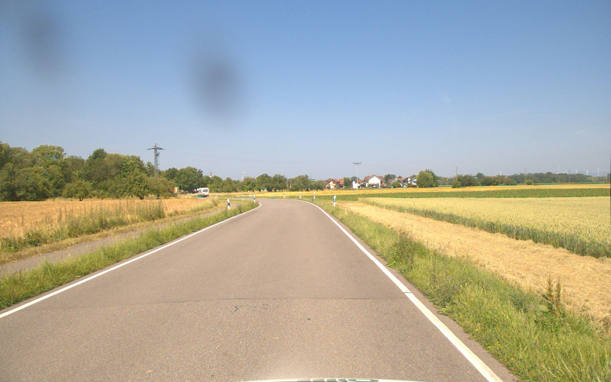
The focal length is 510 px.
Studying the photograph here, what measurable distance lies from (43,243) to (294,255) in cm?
1104

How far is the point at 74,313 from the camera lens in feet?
22.2

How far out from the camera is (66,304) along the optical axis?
24.3 ft

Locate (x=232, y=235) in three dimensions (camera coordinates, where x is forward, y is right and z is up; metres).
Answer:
(17.70, -2.69, -1.56)

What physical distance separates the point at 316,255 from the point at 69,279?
5.13 meters

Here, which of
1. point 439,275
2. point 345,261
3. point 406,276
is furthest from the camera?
point 345,261

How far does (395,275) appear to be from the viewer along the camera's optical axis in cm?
914

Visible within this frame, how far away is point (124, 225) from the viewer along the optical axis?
26.3 m

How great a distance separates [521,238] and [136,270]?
49.2 ft

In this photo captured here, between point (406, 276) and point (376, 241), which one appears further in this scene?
point (376, 241)

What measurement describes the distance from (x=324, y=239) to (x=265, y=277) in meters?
7.03

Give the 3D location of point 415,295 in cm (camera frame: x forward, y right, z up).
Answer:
(747, 153, -149)

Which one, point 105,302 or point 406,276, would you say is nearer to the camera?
point 105,302

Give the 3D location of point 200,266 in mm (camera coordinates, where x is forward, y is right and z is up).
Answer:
(10515, -2256, -1533)

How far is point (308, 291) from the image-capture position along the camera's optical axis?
301 inches

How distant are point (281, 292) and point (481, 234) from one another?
15.8m

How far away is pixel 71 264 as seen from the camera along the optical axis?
10.8 m

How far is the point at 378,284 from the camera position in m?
8.33

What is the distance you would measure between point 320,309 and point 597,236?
38.0 feet

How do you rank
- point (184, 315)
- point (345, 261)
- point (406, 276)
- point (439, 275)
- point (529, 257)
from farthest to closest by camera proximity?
point (529, 257), point (345, 261), point (406, 276), point (439, 275), point (184, 315)

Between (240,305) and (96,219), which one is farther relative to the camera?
(96,219)

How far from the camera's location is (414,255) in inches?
413

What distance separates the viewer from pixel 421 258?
392 inches
